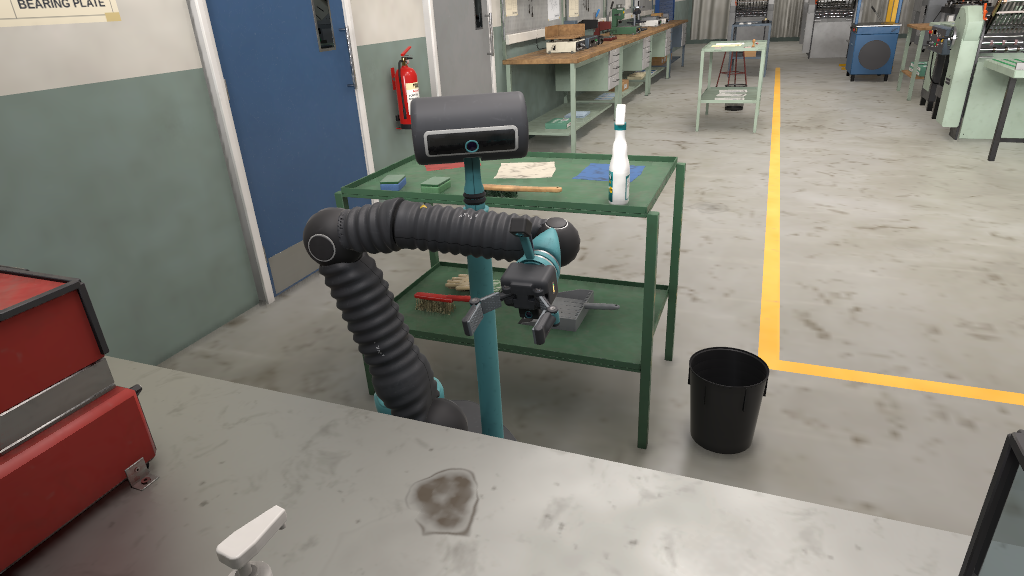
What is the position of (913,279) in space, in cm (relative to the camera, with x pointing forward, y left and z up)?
(308.2, -198.5, 4.2)

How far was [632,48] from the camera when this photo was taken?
845.6cm

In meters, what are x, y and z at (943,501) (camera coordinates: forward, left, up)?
(1.766, -1.222, -0.605)

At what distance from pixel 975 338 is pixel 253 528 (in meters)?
2.968

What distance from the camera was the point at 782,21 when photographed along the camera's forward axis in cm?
1663.4

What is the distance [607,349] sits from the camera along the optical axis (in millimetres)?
2034

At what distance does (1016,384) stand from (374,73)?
3.596 metres

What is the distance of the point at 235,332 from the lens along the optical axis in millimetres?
2928

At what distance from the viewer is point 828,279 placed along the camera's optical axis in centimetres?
313.1

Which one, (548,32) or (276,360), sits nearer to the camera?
(276,360)

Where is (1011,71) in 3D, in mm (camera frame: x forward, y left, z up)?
(4691, -3759, 1629)

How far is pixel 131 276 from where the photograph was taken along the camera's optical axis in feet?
8.294

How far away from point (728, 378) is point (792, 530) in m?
1.556

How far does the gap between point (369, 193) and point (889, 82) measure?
9653mm

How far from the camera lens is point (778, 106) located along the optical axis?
773.4 cm

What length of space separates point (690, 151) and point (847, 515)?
553.6cm

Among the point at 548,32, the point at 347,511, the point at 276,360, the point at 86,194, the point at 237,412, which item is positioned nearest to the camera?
the point at 347,511

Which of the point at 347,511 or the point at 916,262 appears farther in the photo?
the point at 916,262

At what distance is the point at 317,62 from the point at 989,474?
3.389 m

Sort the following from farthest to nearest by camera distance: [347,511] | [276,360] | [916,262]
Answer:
[916,262]
[276,360]
[347,511]

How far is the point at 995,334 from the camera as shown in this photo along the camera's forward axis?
2.572 m

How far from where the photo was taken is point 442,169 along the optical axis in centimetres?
228.0

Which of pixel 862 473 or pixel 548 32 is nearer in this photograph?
pixel 862 473
